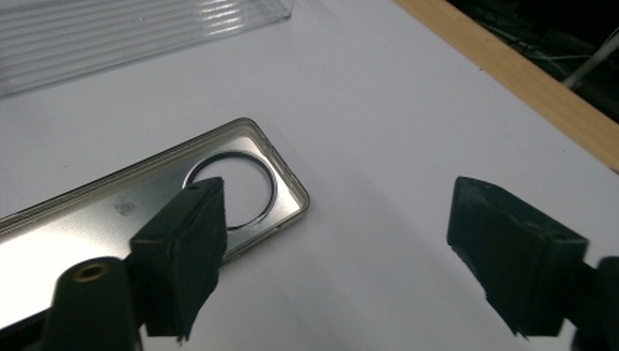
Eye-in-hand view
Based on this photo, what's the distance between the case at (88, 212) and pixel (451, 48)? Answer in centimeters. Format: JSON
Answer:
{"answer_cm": 32.8}
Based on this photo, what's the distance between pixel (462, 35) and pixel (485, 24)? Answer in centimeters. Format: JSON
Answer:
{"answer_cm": 152.5}
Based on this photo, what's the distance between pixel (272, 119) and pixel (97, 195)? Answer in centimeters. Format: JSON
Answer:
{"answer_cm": 12.1}
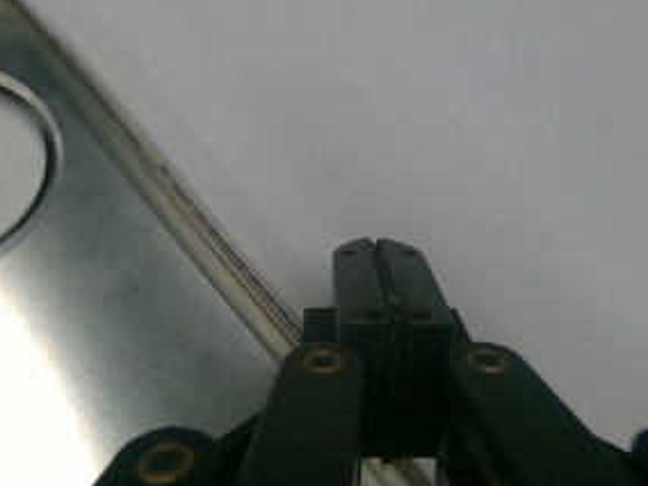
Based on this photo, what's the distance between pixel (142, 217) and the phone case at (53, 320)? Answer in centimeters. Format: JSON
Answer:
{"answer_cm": 3.0}
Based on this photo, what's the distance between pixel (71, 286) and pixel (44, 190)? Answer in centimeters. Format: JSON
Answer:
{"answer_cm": 2.6}
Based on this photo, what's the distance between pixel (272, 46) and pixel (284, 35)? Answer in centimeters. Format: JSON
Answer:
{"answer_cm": 0.6}
